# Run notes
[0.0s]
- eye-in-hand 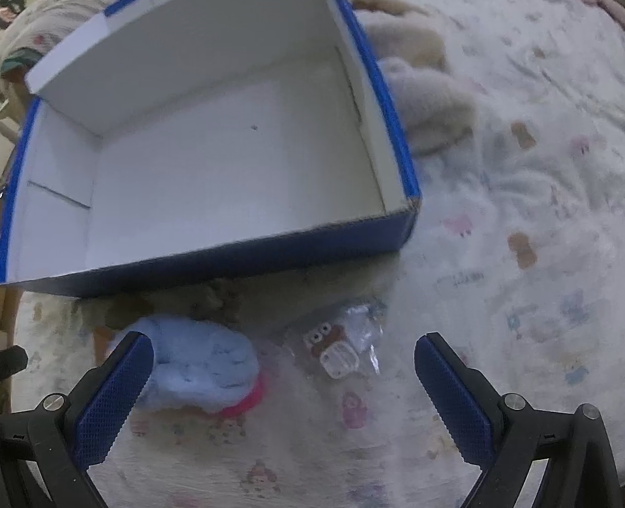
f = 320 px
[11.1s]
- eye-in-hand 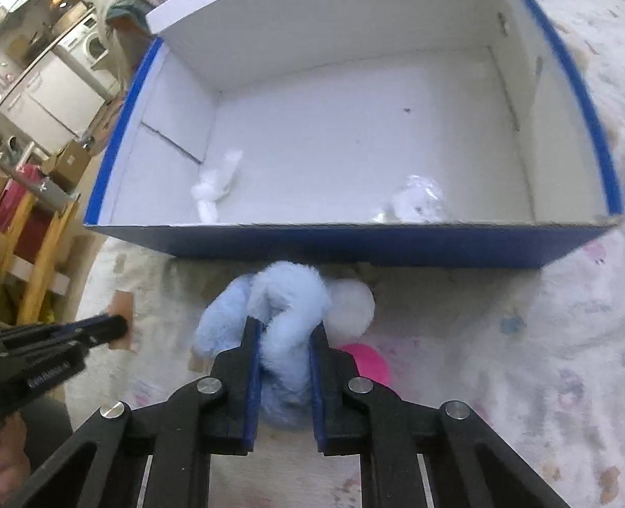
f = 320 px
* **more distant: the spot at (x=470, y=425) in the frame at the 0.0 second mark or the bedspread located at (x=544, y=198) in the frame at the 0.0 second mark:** the bedspread located at (x=544, y=198) in the frame at the 0.0 second mark
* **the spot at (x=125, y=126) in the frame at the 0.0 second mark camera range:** 324 mm
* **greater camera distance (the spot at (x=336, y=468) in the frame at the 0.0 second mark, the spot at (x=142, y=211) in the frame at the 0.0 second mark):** the spot at (x=142, y=211) in the frame at the 0.0 second mark
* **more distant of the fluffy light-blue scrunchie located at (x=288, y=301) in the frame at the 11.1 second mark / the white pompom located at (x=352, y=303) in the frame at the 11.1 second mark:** the white pompom
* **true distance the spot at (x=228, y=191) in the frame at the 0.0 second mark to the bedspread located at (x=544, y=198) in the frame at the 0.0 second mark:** 273 mm
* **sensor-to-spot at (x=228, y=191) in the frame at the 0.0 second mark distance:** 266 mm
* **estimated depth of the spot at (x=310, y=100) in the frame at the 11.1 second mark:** 294 mm
